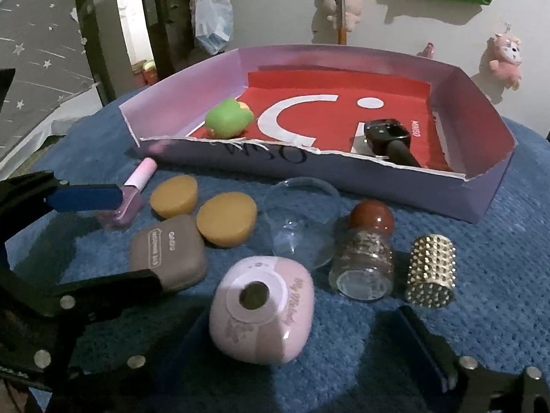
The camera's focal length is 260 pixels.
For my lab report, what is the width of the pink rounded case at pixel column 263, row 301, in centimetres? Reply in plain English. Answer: The real width of the pink rounded case at pixel column 263, row 301 is roughly 4.3 cm.
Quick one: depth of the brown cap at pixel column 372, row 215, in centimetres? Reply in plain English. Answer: Looking through the camera, the brown cap at pixel column 372, row 215 is about 13.3 cm away.
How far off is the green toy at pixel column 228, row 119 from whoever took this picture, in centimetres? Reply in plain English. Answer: Looking through the camera, the green toy at pixel column 228, row 119 is about 21.2 cm away.
